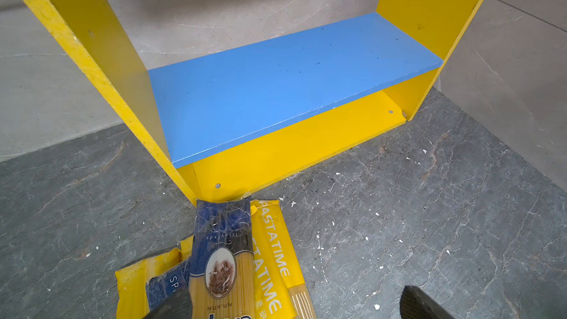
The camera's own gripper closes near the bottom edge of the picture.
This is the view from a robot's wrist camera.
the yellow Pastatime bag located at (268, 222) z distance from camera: 36 centimeters
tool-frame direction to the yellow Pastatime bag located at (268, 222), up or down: down
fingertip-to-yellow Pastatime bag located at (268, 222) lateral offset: 4 centimeters to the left
